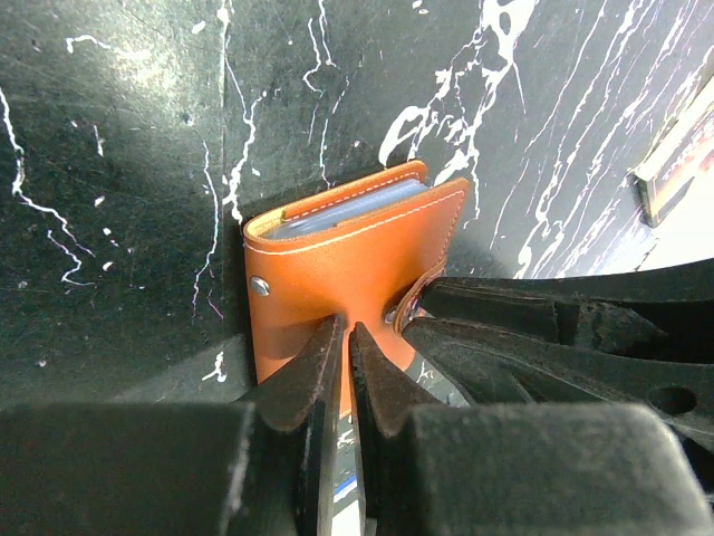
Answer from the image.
What is the depth value of the spot at pixel [155, 236]? Roughly is fine.
approx. 0.10 metres
Report the depth value at the card holder @ [335, 262]. Roughly is fine.
approx. 0.13 metres
Give the depth of the spot at pixel [531, 357] relative to the camera. Roughly is fine.
approx. 0.13 metres
Is it the case that the spot at pixel [632, 25] is closer to the camera than the spot at pixel [509, 348]? Yes or no?
no
